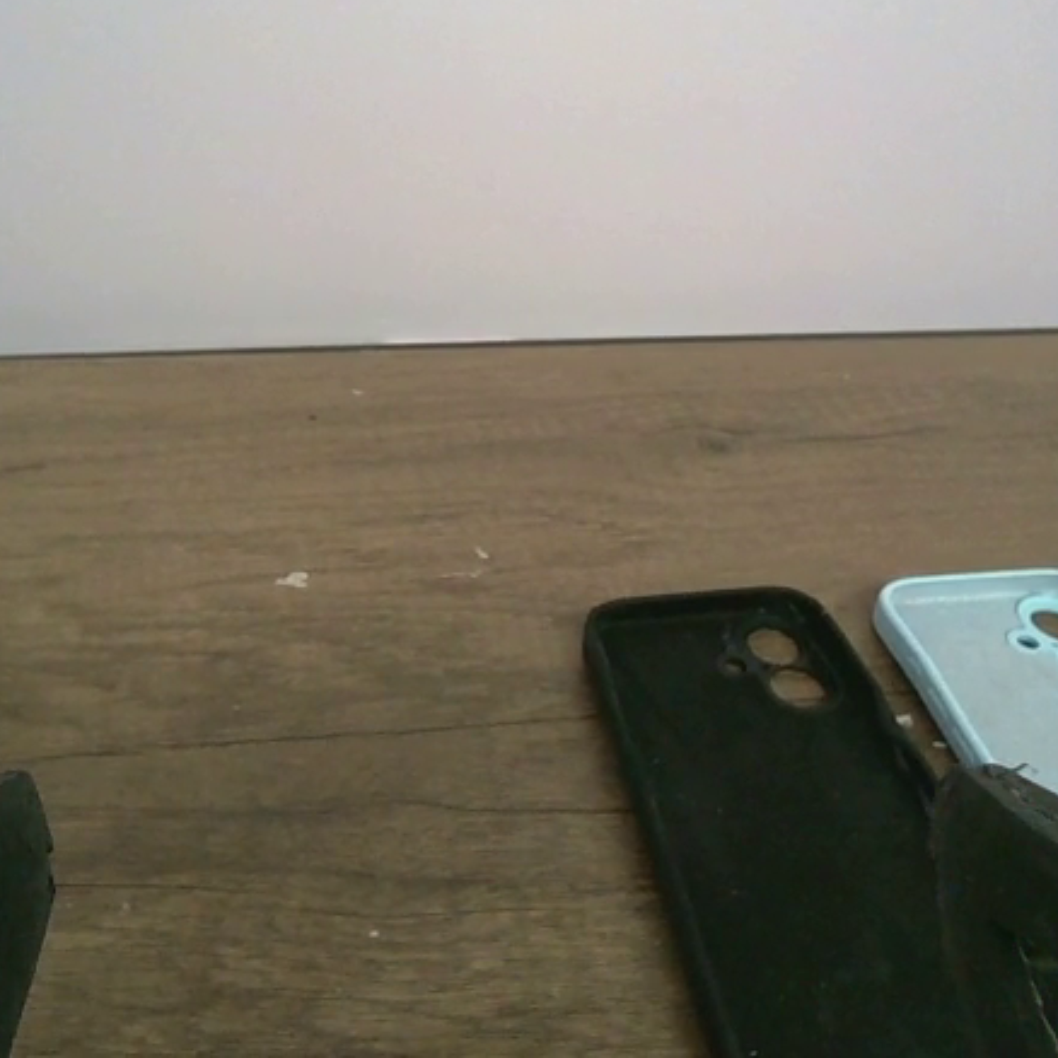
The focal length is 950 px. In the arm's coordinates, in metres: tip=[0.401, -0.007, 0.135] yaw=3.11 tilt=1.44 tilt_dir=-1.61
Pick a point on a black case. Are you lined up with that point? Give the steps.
Black case: pixel (786, 815)
Going straight down, the gripper lands: below the image
Error right in the image ≈ 0.079 m
Error up in the image ≈ 0.093 m
Image right, in the arm's axes = (cos(yaw), sin(yaw)) = (cos(3.11), sin(3.11)) = (-1.000, 0.032)
Image up, in the arm's axes = (-sin(yaw), cos(yaw)) = (-0.032, -1.000)
Move = error right * image right + error up * image up = 0.079 * (-1.000, 0.032) + 0.093 * (-0.032, -1.000) = (-0.082, -0.090) m
Goal = tip + move = (0.401, -0.007) + (-0.082, -0.090) = (0.319, -0.097) m
Length of the move = sqrt((-0.082)^2 + (-0.090)^2) = 0.122 m
Lined up (within 0.02 m)? 0.122 >= 0.02, so no
